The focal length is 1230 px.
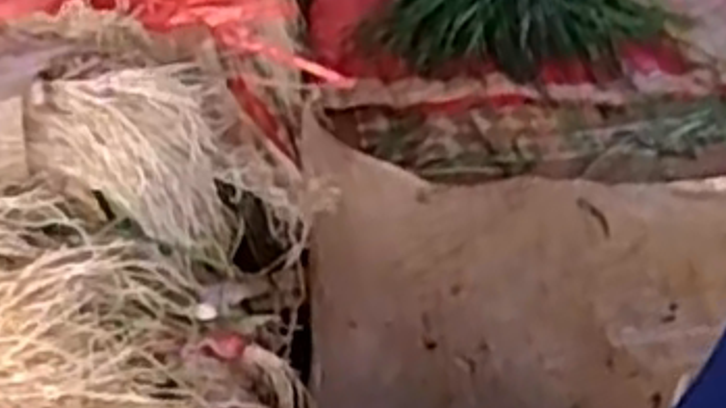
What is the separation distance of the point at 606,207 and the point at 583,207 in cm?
2.3

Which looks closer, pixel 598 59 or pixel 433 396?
pixel 433 396

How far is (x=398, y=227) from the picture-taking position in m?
1.25

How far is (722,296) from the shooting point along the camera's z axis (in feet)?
3.69

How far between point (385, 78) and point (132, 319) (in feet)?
2.96

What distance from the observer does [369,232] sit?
1.23 metres

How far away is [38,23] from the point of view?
76.8 centimetres

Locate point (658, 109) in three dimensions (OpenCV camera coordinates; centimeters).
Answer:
(35.3, -11.3, 149.5)

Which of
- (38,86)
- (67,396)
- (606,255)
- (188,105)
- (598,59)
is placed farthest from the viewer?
(598,59)

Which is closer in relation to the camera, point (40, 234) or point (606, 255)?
point (40, 234)

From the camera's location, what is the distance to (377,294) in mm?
1132

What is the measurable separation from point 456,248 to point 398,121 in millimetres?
297

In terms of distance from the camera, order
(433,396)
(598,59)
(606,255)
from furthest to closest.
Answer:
1. (598,59)
2. (606,255)
3. (433,396)

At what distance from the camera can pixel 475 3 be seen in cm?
167.8

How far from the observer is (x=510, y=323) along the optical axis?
3.650ft

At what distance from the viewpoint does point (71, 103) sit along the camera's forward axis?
2.287 ft

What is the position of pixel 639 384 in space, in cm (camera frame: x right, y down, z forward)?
(22.7, 14.8, 102.4)

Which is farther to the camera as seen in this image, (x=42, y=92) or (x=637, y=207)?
(x=637, y=207)

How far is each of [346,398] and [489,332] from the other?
0.17m

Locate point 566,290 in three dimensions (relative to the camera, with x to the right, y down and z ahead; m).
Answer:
(0.189, 0.080, 1.153)

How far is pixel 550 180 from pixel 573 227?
0.11 metres

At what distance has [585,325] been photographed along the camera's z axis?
1.11 m

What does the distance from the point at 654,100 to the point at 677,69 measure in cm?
10.0
